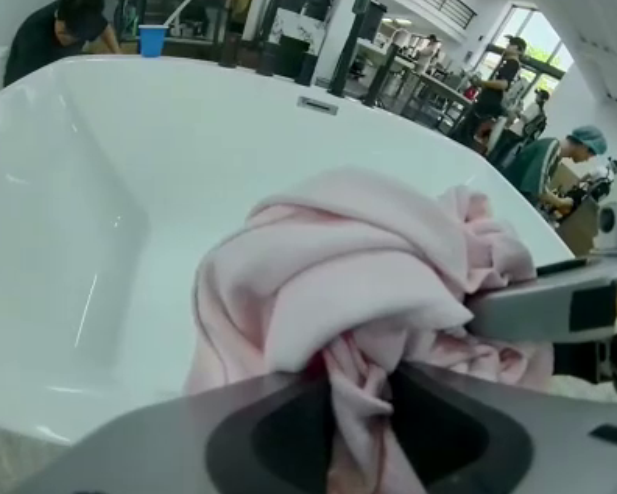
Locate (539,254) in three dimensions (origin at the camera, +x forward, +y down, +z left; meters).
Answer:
(0.511, 0.027, -0.721)

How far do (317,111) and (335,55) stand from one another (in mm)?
2247

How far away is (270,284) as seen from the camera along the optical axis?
0.103 meters

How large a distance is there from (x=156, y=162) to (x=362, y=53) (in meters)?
2.555

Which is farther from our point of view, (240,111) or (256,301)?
(240,111)

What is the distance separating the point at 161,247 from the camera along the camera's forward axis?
70.2 centimetres

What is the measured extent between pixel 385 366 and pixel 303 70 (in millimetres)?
677

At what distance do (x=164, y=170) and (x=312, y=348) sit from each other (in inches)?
28.34

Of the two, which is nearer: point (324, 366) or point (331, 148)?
point (324, 366)

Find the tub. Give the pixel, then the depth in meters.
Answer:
[214, 145], 0.608 meters

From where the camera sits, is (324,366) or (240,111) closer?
(324,366)

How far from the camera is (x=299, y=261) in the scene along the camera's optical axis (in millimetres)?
99

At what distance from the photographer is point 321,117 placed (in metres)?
0.605

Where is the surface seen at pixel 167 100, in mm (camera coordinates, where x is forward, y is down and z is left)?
(513, -357, 370)

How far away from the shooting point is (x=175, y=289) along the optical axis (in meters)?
0.647

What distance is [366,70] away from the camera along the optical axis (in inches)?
98.86

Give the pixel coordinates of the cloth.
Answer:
(366, 395)

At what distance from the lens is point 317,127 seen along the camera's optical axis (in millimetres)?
619

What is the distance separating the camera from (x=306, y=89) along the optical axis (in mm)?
557
